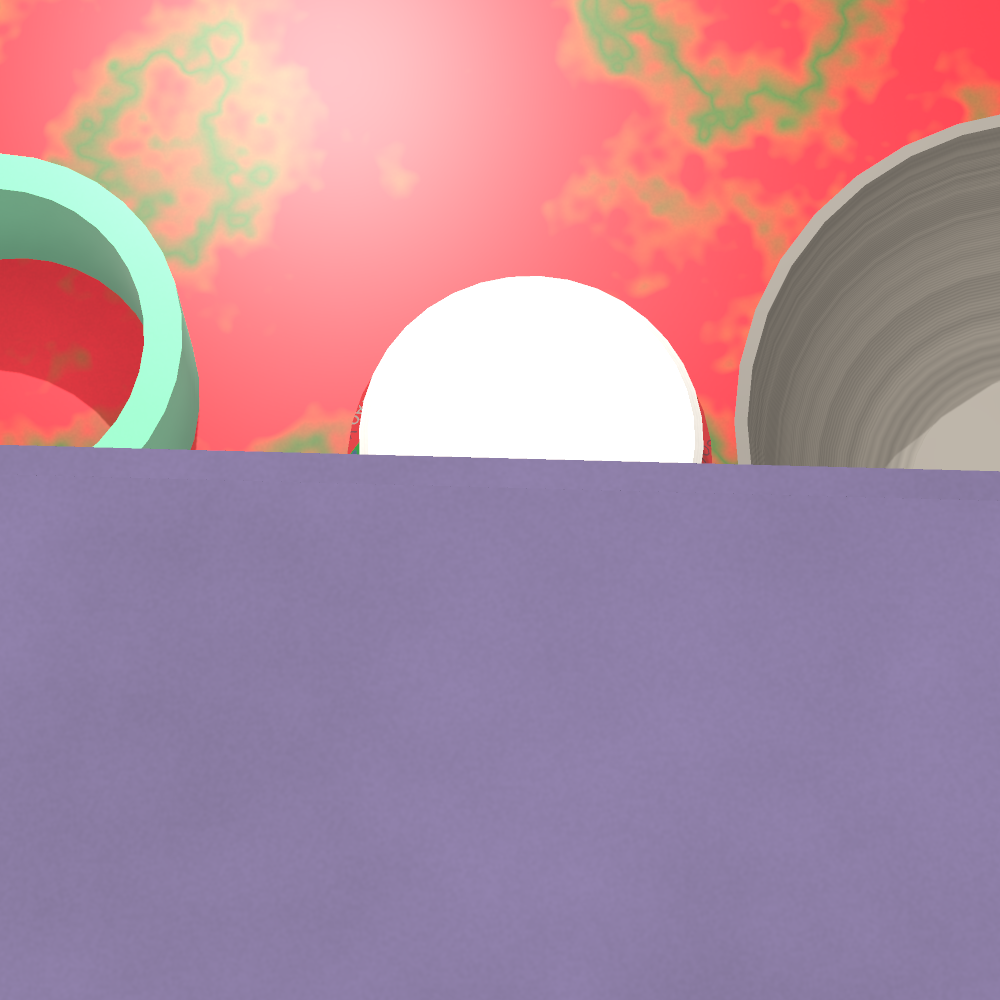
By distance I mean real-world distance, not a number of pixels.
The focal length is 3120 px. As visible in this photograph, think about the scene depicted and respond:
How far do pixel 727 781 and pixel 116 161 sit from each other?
0.445 m

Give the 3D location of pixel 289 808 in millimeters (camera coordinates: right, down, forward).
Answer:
(-27, 39, 393)

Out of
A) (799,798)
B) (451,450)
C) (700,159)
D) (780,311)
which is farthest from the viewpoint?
(700,159)

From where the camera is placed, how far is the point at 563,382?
0.681 m

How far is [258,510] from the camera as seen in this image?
0.403 m

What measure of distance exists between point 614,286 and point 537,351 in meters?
0.115

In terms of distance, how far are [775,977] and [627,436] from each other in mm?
300

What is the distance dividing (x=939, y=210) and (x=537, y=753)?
395 millimetres

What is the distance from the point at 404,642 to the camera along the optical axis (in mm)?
399

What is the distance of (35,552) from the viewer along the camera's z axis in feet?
1.318

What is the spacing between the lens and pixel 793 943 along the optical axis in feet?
1.275

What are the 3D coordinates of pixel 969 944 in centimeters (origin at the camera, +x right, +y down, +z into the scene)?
(5.9, 5.5, 38.9)

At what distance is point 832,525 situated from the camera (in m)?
0.403

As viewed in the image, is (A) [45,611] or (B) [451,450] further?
(B) [451,450]

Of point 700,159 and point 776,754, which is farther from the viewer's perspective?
point 700,159

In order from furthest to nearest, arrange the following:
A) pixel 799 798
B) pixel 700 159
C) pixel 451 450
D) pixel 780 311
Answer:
1. pixel 700 159
2. pixel 780 311
3. pixel 451 450
4. pixel 799 798

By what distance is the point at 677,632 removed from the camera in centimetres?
39.9

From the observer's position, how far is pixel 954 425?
0.780 metres

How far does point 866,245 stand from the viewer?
0.758 meters

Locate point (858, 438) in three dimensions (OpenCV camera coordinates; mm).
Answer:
(89, -15, 774)

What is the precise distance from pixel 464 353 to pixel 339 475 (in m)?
0.280

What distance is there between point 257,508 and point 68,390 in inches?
15.39
